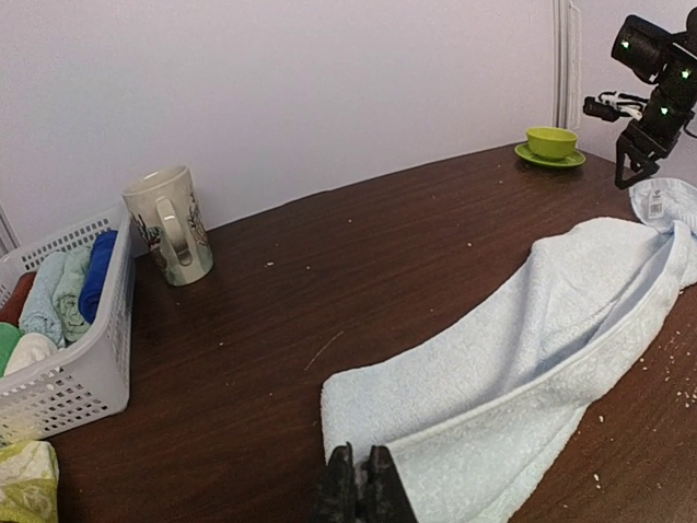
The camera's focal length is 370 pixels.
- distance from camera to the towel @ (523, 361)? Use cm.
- About 26.4 centimeters
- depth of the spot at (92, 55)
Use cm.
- About 38.6 centimeters
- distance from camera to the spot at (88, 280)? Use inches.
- About 14.1 inches
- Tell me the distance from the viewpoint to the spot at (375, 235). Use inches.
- About 19.2 inches
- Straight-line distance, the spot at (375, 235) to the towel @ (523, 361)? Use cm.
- About 27.2 centimeters
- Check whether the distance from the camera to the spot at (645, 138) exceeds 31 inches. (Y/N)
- N
